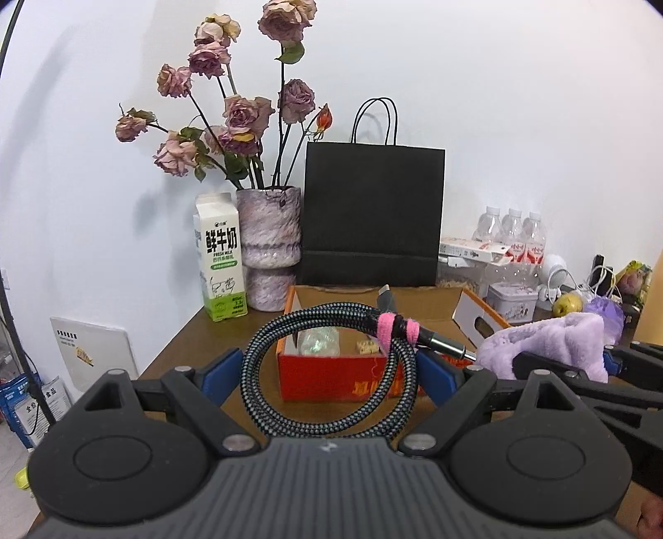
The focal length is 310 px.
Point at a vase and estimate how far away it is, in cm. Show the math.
Pixel: (270, 232)
Edge pixels: (241, 250), (300, 248)
Size in the image = √((300 − 241)² + (250 − 248)²) = 59 px
Real size ≈ 11.1 cm
Distance from the camera = focal length × real size / size in the image = 310 × 11.1 / 59 = 58.3 cm
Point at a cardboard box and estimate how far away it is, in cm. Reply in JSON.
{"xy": [454, 313], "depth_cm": 57.3}
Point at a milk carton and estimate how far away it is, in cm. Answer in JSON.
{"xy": [215, 219], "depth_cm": 51.2}
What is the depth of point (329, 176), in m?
0.533
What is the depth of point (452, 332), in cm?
53.3
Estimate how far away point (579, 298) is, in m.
0.515
